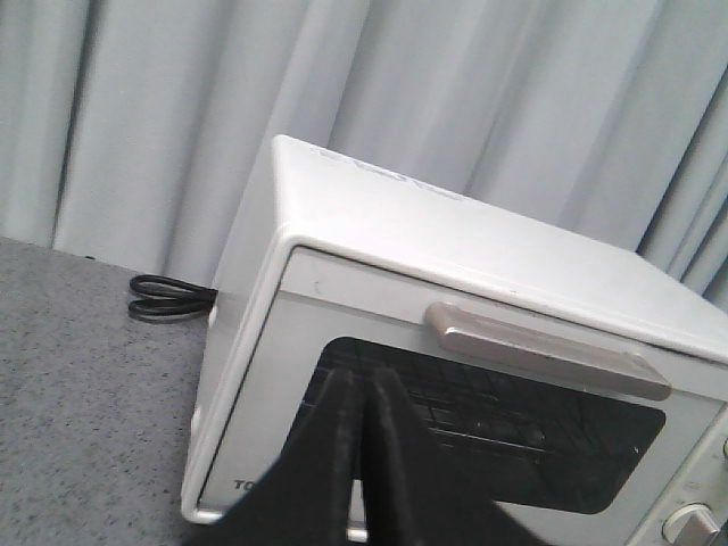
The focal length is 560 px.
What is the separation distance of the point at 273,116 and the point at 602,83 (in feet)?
1.150

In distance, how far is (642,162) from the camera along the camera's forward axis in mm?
670

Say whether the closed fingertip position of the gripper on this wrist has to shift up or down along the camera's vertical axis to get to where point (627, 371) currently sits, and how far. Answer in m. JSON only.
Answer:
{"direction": "down", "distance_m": 0.028}

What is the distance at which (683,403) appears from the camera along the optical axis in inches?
13.44

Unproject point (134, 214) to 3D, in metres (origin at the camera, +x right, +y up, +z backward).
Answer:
(-0.235, 0.037, -0.577)

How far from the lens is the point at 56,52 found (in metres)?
0.508

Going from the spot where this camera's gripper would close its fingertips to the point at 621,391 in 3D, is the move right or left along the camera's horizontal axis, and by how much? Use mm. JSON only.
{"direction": "right", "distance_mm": 132}

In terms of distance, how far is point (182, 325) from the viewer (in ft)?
1.716

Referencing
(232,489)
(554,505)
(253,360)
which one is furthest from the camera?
(554,505)

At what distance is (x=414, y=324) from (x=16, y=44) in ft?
1.518

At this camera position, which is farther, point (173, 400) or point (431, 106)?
point (431, 106)

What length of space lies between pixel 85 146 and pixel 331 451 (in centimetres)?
54.7

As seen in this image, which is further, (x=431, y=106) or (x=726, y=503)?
(x=431, y=106)

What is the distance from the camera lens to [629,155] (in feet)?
2.192

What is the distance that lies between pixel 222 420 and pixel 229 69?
14.83 inches

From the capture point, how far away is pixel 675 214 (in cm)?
69.3

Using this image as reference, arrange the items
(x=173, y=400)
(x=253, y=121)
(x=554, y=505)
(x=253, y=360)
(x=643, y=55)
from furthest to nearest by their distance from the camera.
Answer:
(x=643, y=55) > (x=253, y=121) > (x=173, y=400) > (x=554, y=505) > (x=253, y=360)

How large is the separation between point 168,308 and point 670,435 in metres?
0.420

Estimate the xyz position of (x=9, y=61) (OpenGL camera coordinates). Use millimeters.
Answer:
(-322, 171, -513)

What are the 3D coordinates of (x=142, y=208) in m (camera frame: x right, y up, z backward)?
(-0.227, 0.043, -0.576)

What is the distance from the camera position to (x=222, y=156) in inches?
22.75

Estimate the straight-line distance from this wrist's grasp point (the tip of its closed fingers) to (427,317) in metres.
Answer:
0.167

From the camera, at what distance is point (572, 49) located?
1.946 ft

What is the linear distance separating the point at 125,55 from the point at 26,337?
0.263 m

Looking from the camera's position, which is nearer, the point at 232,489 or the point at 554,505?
the point at 232,489

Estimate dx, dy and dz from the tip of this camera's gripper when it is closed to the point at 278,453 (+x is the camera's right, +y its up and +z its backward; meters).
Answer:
(-0.046, -0.077, -0.189)

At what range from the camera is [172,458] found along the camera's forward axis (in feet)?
1.238
